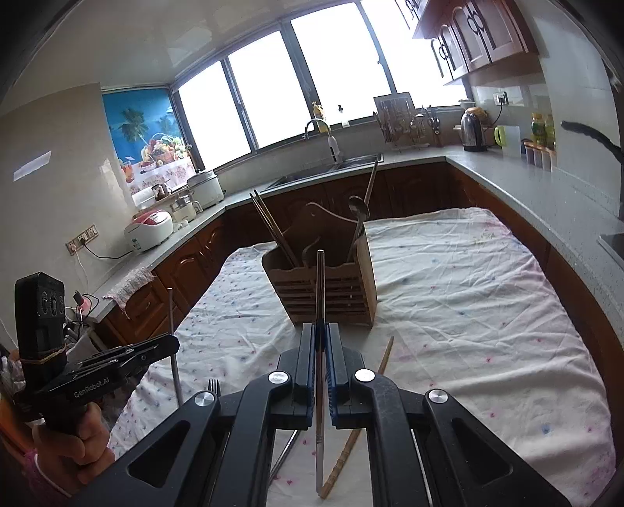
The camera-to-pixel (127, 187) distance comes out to 1.28 metres.
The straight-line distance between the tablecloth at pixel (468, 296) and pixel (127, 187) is 1.99 metres.
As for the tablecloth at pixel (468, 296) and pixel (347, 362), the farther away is the tablecloth at pixel (468, 296).
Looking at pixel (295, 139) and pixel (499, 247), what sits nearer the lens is pixel (499, 247).
